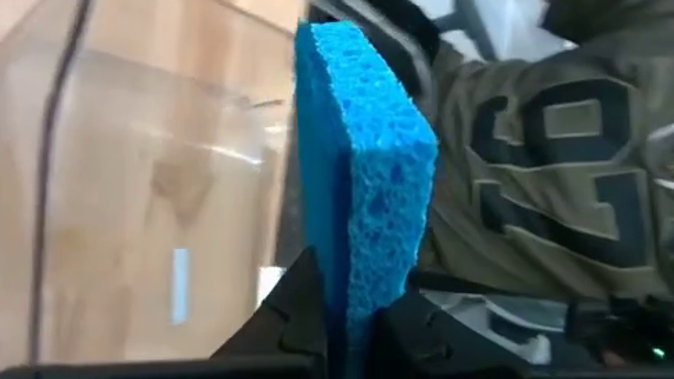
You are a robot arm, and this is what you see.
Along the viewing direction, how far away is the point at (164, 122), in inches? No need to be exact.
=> I'd say 10 in.
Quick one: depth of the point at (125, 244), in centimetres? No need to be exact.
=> About 24 cm.
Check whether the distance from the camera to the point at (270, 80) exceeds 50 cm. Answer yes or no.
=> no
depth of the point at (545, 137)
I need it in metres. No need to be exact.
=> Estimated at 0.58 m.
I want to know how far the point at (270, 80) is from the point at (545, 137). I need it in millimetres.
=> Roughly 392 mm in a straight line.
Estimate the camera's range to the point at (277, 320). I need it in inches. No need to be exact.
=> 3 in, roughly.
